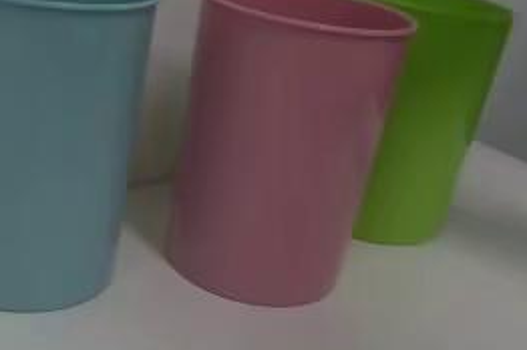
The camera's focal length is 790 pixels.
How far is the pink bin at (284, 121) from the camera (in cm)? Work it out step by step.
Actual size ≈ 13.1 cm
Opposite edges: (186, 131), (371, 159)
Apparent size = √((371 - 186)² + (159 - 131)²) = 187 px
Depth = focal length × actual size / apparent size = 790 × 13.1 / 187 = 55.3 cm
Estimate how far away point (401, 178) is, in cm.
66.6
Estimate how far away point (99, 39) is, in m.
0.45
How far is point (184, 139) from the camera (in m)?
0.58
